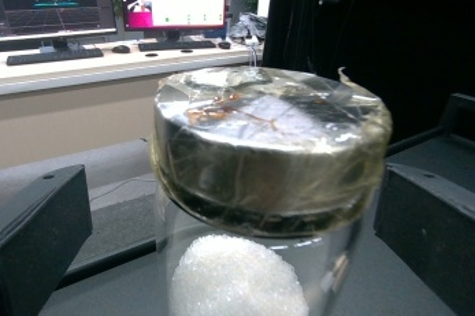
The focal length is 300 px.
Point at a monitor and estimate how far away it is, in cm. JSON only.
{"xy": [170, 10], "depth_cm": 173.8}
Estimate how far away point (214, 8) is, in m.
1.801
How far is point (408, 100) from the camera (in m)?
1.052
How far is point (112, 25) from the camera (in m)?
1.734
